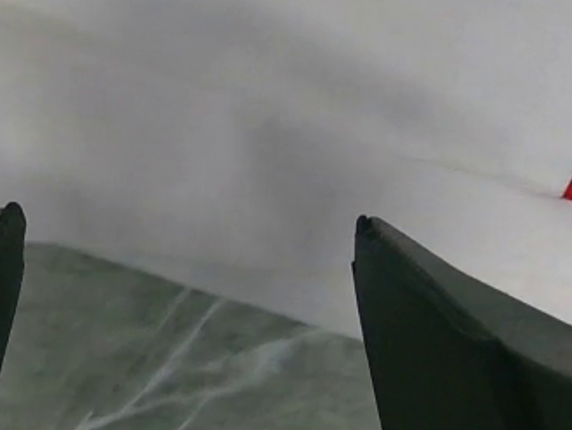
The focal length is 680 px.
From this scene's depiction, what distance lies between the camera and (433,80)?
8.76 inches

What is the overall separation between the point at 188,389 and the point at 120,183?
7.6 cm

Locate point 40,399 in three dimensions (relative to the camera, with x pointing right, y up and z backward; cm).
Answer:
(-7.9, -5.9, -21.8)

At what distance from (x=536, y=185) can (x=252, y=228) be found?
103 millimetres

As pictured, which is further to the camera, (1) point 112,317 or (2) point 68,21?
(1) point 112,317

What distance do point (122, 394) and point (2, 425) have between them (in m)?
0.04

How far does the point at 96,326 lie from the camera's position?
215 mm

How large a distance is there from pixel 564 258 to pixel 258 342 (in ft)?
0.39

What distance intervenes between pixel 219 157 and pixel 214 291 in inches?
1.77

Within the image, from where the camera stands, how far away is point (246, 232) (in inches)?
8.67

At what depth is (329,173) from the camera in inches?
8.74

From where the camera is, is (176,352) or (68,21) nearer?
(68,21)

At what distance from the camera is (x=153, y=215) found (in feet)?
0.68

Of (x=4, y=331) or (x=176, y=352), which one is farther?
(x=176, y=352)

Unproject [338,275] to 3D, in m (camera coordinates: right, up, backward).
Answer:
(0.017, -0.020, -0.236)

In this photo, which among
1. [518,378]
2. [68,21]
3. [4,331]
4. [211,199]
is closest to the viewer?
[518,378]

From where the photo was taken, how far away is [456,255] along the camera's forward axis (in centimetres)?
24.8

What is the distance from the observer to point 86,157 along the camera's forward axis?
0.20 metres

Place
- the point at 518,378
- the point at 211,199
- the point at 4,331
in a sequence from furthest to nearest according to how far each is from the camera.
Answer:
the point at 211,199, the point at 4,331, the point at 518,378

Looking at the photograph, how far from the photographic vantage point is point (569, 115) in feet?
0.80

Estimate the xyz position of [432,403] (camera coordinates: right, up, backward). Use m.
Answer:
(0.020, -0.027, -0.102)

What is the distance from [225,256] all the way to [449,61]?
96mm

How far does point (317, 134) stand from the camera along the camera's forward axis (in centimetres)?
21.6
